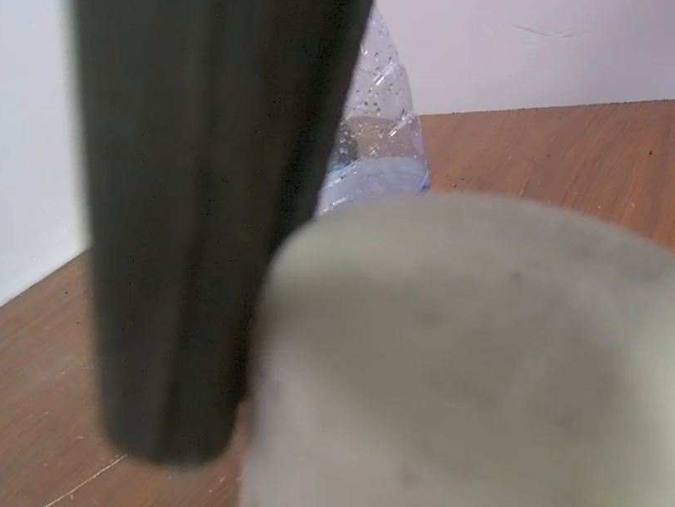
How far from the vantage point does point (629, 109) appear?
0.537 metres

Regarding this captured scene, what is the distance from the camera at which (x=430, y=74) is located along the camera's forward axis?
0.672 m

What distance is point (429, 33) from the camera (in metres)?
0.652

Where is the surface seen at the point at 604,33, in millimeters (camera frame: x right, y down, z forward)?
(266, -198, 559)

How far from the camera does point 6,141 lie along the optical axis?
1.800ft

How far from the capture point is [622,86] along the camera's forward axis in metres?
0.571

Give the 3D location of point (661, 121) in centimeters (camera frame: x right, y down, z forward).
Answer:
(29.2, -10.7, 49.3)

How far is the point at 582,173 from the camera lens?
17.69 inches

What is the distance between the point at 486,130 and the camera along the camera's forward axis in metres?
0.590

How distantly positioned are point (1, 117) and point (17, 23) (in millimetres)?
79

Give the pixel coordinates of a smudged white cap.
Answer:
(528, 399)

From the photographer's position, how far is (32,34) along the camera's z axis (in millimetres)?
566

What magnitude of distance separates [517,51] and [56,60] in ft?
1.505
